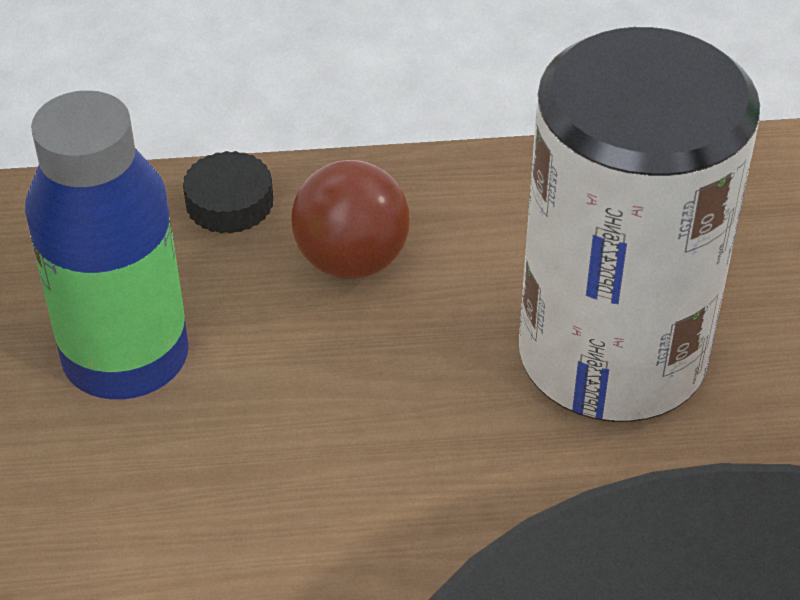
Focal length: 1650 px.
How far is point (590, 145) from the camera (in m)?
0.475
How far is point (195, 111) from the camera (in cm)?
170.9
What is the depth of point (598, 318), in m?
0.519
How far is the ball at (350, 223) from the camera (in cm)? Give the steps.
True span ≈ 4.2 cm
Edges: (350, 160), (350, 278)
Apparent span = 278 - 160 = 118 px
Depth = focal length · true span / apparent span = 1650 · 4.2 / 118 = 58.7 cm
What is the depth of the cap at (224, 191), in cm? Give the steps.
True span ≈ 3.3 cm
Edges: (184, 196), (272, 187)
Apparent span = √((272 - 184)² + (196 - 187)²) = 88 px
Depth = focal length · true span / apparent span = 1650 · 3.3 / 88 = 61.9 cm
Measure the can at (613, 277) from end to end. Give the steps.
True span ≈ 13.2 cm
Edges: (586, 416), (664, 28)
Apparent span = √((664 - 586)² + (416 - 28)²) = 396 px
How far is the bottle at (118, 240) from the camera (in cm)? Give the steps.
True span ≈ 4.4 cm
Edges: (36, 259), (171, 229)
Apparent span = √((171 - 36)² + (259 - 229)²) = 138 px
Depth = focal length · true span / apparent span = 1650 · 4.4 / 138 = 52.6 cm
